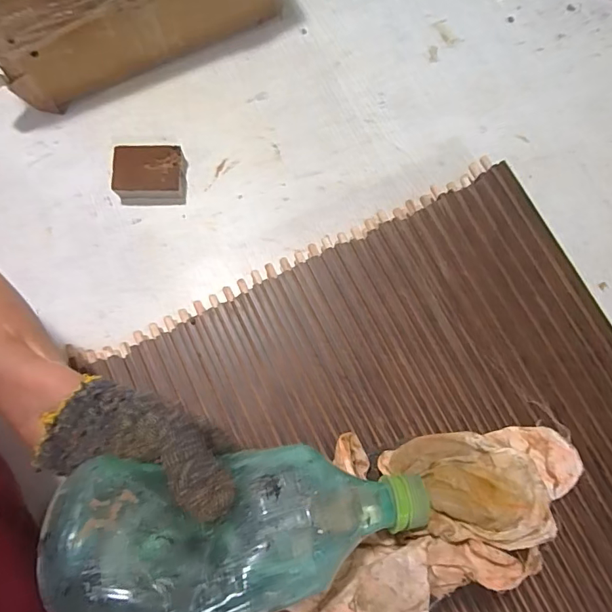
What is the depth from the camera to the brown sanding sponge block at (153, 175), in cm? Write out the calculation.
Opposite edges: (111, 175), (186, 175)
Physical size across the line of sight: about 8.0 cm
Size in pixels = 186 - 111 = 75 px
Focal length: about 460 px
Distance from the camera = focal length * physical size / size in pixels = 460 * 8.0 / 75 = 49.1 cm
